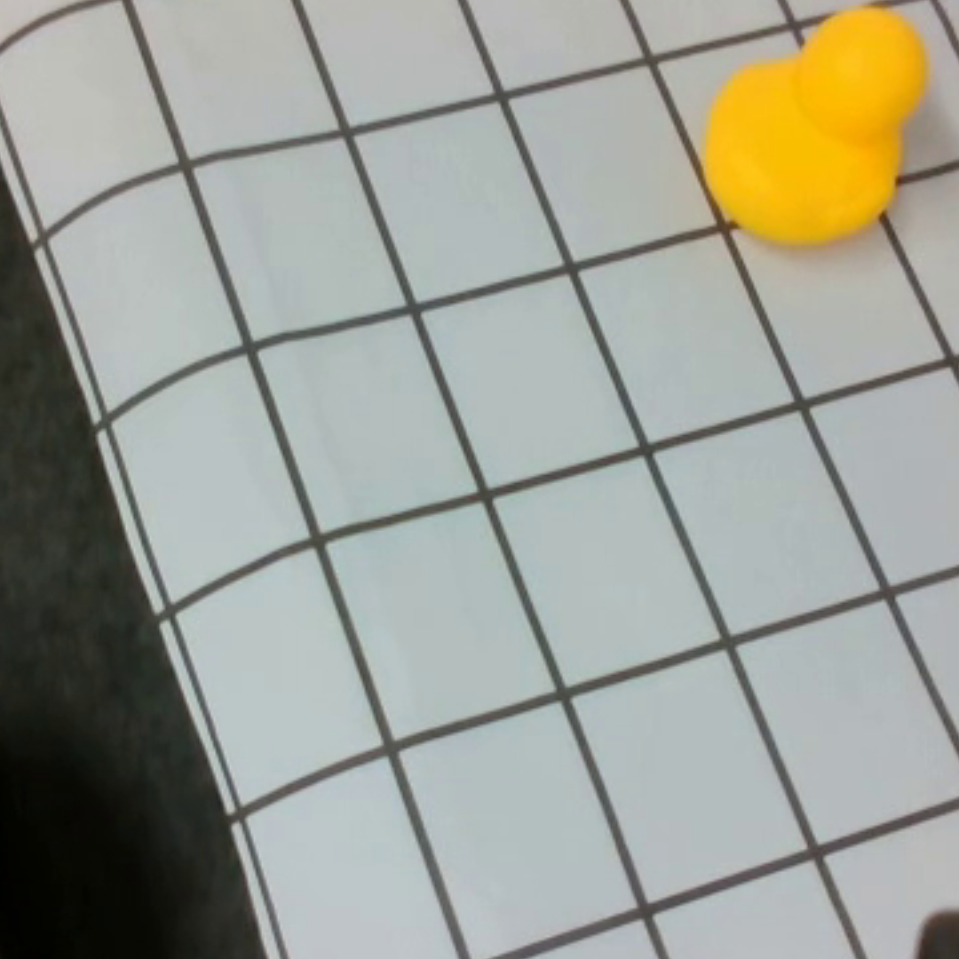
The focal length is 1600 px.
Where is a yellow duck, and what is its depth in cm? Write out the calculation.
Location: (819, 123)
Endpoints: (720, 92), (901, 147)
Size in pixels = √((901 − 720)² + (147 − 92)²) = 189 px
True size ≈ 4.4 cm
Distance from the camera = focal length × true size / size in pixels = 1600 × 4.4 / 189 = 37.2 cm
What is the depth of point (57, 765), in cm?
116.8
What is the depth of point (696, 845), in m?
0.349
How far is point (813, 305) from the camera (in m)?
0.391
